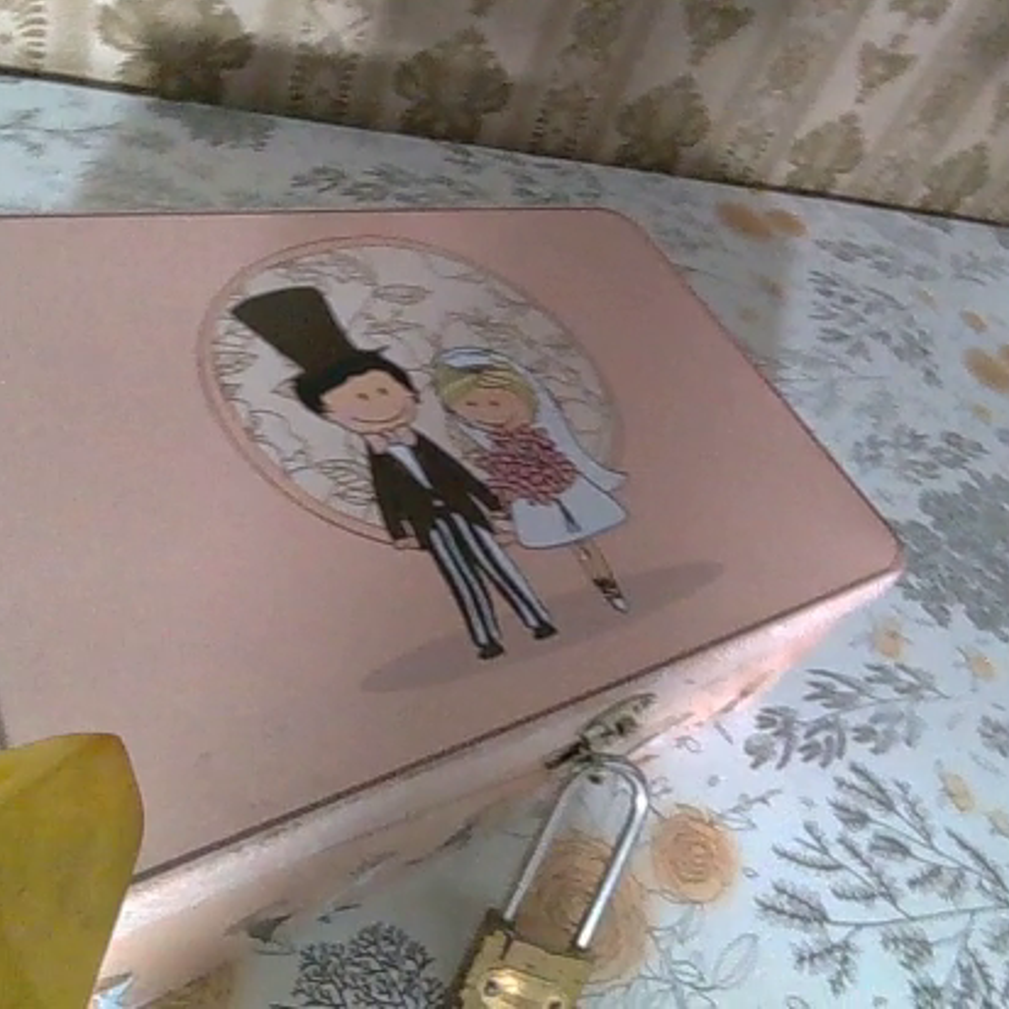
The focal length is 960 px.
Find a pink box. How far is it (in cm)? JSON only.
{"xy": [333, 506], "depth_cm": 22.2}
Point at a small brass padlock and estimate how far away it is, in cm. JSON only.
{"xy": [509, 973], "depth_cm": 22.8}
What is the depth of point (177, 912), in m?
0.170
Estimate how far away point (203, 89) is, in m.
0.471
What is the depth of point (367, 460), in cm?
23.6
